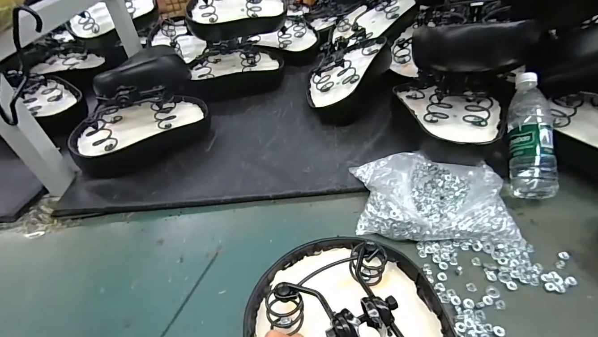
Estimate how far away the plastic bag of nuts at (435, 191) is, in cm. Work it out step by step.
Endpoints: (355, 229), (519, 229)
Actual size ≈ 28.3 cm
Size in pixels = 519 - 355 = 164 px
Focal length ≈ 310 px
Depth = focal length × actual size / size in pixels = 310 × 28.3 / 164 = 53.5 cm
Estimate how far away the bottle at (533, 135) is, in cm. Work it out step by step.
Endpoints: (525, 72), (535, 199)
Actual size ≈ 22.9 cm
Size in pixels = √((535 - 525)² + (199 - 72)²) = 127 px
Depth = focal length × actual size / size in pixels = 310 × 22.9 / 127 = 55.9 cm
